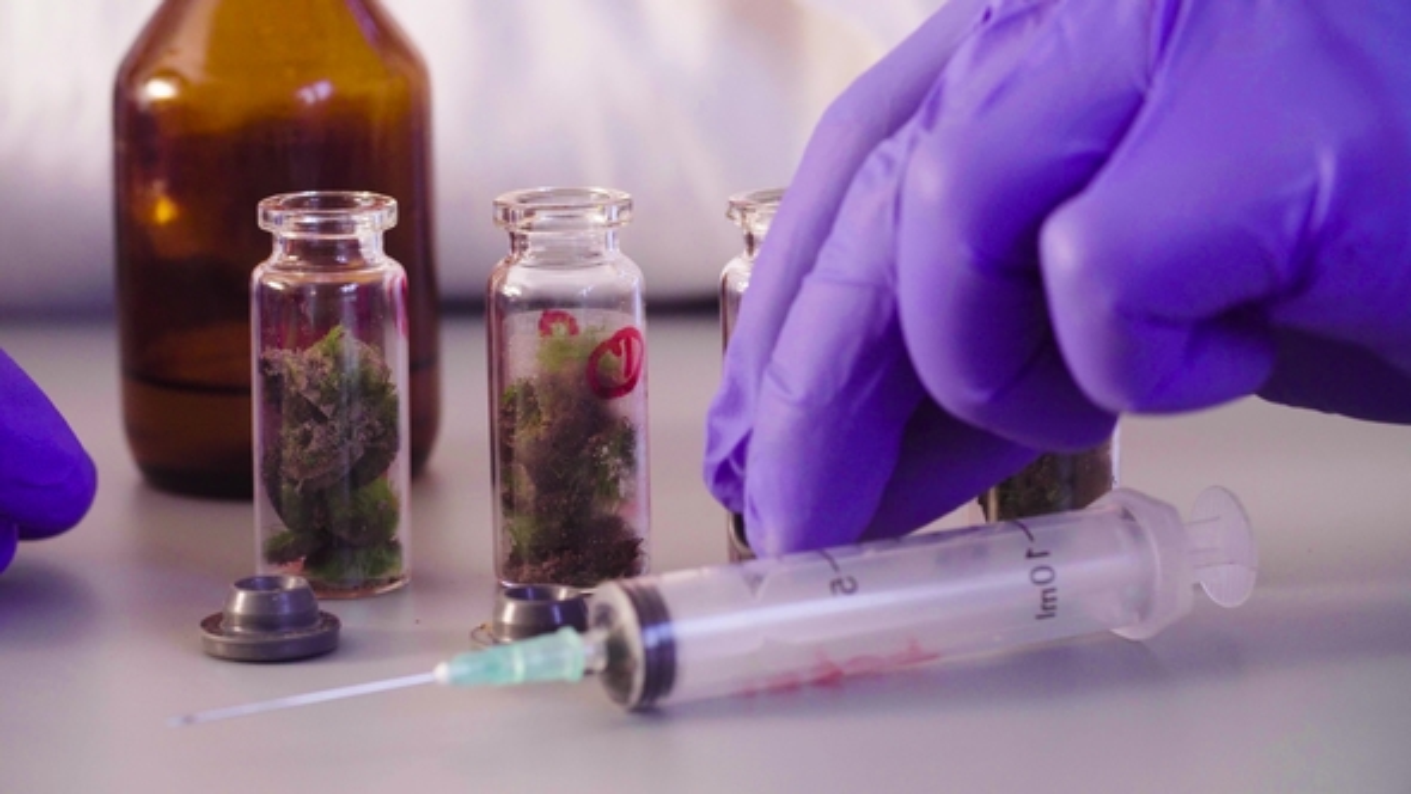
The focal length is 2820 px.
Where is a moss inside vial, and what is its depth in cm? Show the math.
Location: (331, 460)
Edges: (324, 338), (343, 587)
Size in the image = sqrt((343 - 324)^2 + (587 - 338)^2) = 250 px
Actual size: about 3.6 cm
Distance from the camera = focal length * actual size / size in the image = 2820 * 3.6 / 250 = 40.6 cm
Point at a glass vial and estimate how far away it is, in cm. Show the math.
Location: (333, 393)
Edges: (324, 192), (338, 594)
Size in the image = sqrt((338 - 324)^2 + (594 - 192)^2) = 402 px
Actual size: about 5.9 cm
Distance from the camera = focal length * actual size / size in the image = 2820 * 5.9 / 402 = 41.4 cm
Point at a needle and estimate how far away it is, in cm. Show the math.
Location: (302, 699)
Edges: (168, 723), (434, 675)
Size in the image = sqrt((434 - 168)^2 + (723 - 675)^2) = 270 px
Actual size: about 3.5 cm
Distance from the camera = focal length * actual size / size in the image = 2820 * 3.5 / 270 = 36.6 cm
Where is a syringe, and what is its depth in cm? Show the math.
Location: (871, 603)
Edges: (182, 718), (1254, 546)
Size in the image = sqrt((1254 - 182)^2 + (718 - 546)^2) = 1086 px
Actual size: about 14.2 cm
Distance from the camera = focal length * actual size / size in the image = 2820 * 14.2 / 1086 = 36.9 cm
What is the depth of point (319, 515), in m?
0.411
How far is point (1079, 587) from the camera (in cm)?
37.9
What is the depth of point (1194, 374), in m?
0.340
